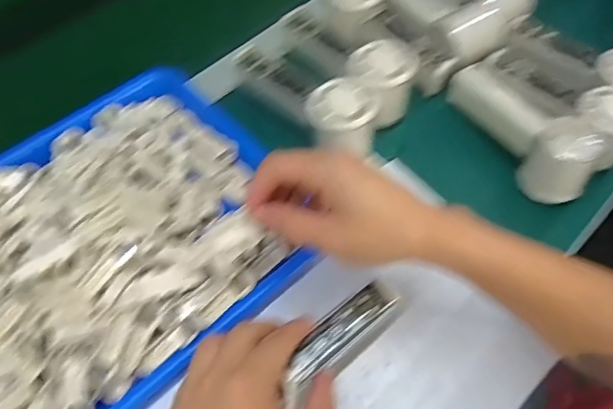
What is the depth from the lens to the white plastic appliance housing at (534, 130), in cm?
44.3
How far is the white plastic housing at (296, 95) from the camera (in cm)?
44.6
